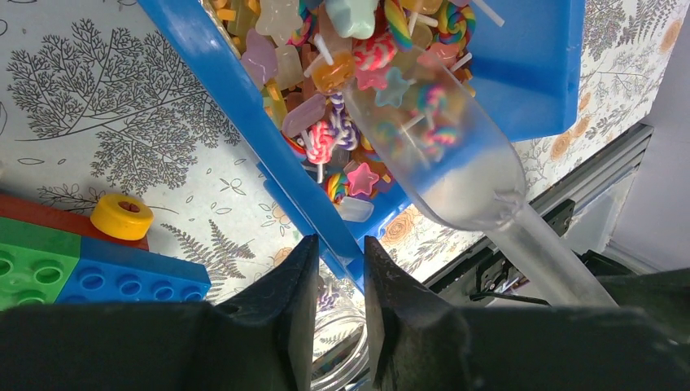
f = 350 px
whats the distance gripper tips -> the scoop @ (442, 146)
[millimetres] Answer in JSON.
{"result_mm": 67}

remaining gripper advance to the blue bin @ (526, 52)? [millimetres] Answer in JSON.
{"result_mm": 88}

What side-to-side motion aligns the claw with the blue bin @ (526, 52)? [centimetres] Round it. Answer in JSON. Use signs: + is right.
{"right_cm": 9}

